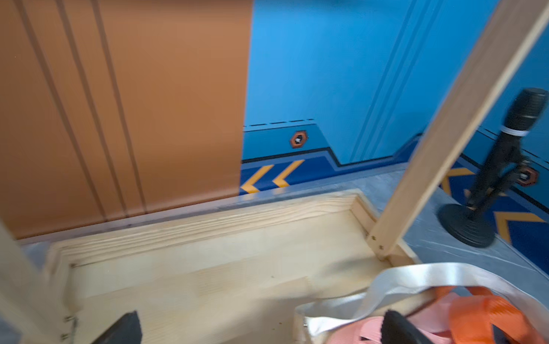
Operator: What depth would a depth sensor at the camera report for the cream strap at (416, 278)? Answer in a sentence.
Robot: From the look of it, the cream strap at (416, 278) is 0.381 m from the camera.
Operator: i need the depth for the point at (216, 88)
Answer in a sentence.
Robot: The point at (216, 88) lies at roughly 0.418 m from the camera.
Operator: Figure out whether the point at (61, 210) or the point at (100, 78) is nearer the camera. Answer in a sentence.
Robot: Of the point at (100, 78) and the point at (61, 210), nearest the camera position is the point at (100, 78).
Operator: Who's farther from the camera here, the orange straps at (484, 324) or the point at (255, 278)? Answer in a sentence.
Robot: Of the orange straps at (484, 324) and the point at (255, 278), the more distant from the viewpoint is the point at (255, 278).
